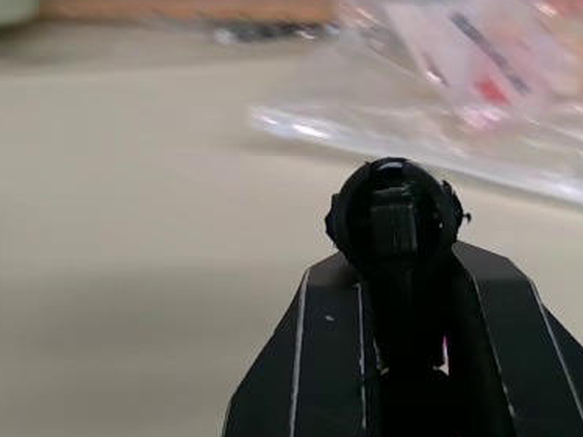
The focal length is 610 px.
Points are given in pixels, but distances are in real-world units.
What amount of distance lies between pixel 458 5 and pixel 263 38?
147mm

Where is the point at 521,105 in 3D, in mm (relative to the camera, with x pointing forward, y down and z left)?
(366, -70, -141)

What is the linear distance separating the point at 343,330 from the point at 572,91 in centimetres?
35.8

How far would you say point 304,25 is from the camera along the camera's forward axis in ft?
1.493

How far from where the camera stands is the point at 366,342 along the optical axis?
0.225ft

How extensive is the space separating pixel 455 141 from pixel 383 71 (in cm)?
8.3

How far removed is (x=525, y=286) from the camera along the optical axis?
7.5 centimetres

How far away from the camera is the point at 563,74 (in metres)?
0.381

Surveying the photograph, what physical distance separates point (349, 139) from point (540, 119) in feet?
0.382

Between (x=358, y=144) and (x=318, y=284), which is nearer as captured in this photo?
(x=318, y=284)

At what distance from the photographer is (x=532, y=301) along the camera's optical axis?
7.1cm

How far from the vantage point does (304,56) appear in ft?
1.421

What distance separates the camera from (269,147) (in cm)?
35.8

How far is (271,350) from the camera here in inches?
2.77

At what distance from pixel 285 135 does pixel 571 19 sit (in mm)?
229

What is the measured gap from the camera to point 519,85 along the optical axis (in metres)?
0.379

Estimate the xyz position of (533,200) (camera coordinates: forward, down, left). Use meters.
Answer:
(0.312, -0.010, -0.127)

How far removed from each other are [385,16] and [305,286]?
39.6cm

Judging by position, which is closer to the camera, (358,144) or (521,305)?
(521,305)

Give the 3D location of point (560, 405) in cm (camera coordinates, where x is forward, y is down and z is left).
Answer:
(5.9, 1.9, -2.7)
